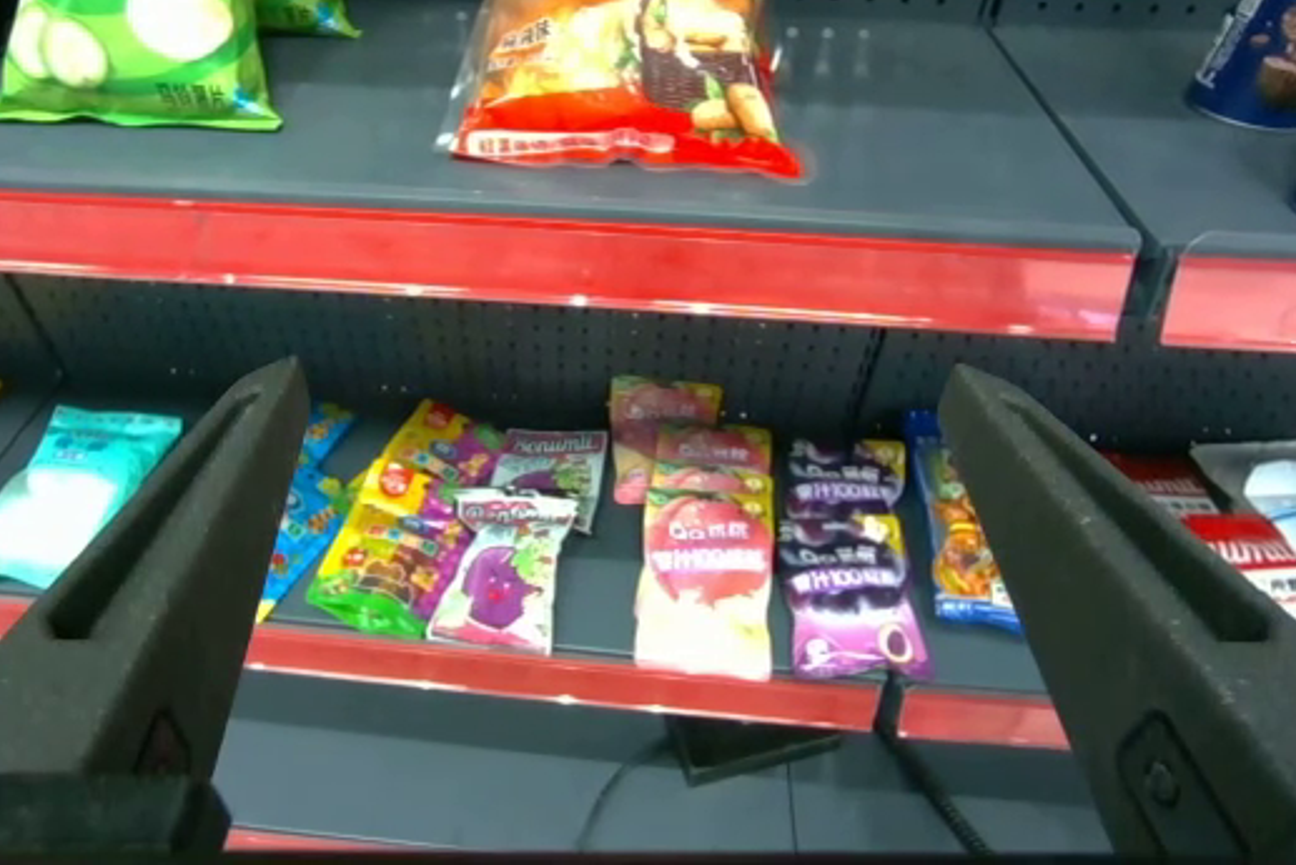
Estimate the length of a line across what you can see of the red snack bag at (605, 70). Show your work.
True size ~ 15.7 cm
Endpoints: (465, 70), (768, 70)
Size in pixels = 768 - 465 = 303 px
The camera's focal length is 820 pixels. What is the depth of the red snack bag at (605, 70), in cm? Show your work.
Depth = focal length * true size / size in pixels = 820 * 15.7 / 303 = 42.5 cm
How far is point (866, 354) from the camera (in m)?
0.795
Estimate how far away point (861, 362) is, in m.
0.802
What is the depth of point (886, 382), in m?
0.815
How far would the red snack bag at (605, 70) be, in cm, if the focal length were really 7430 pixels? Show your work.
Depth = focal length * true size / size in pixels = 7430 * 15.7 / 303 = 385.0 cm
